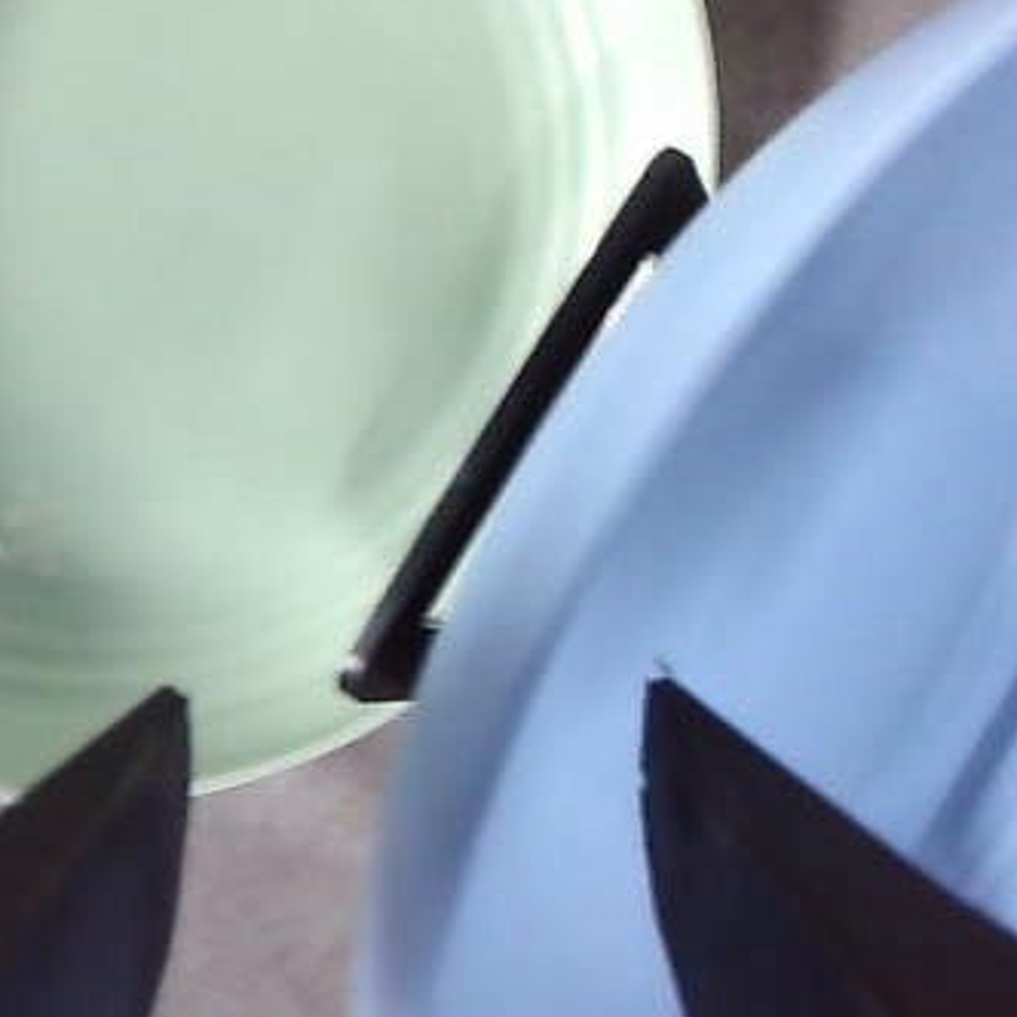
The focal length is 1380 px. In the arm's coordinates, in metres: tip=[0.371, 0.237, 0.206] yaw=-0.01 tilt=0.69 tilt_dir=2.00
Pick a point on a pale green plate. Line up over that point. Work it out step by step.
Pale green plate: pixel (99, 99)
Where the gripper would land: (418, 731)
Error right in the image ≈ -0.077 m
Error up in the image ≈ 0.101 m
Image right, in the arm's axes = (cos(yaw), sin(yaw)) = (cos(-0.01), sin(-0.01)) = (1.000, -0.010)
Image up, in the arm's axes = (-sin(yaw), cos(yaw)) = (0.010, 1.000)
Move = error right · image right + error up · image up = -0.077 · (1.000, -0.010) + 0.101 · (0.010, 1.000) = (-0.076, 0.102) m
Goal = tip + move = (0.371, 0.237) + (-0.076, 0.102) = (0.295, 0.339) m
Length of the move = √((-0.076)² + 0.102²) = 0.127 m
Lined up before the move (within 0.02 m)? 0.127 ≥ 0.02, so no
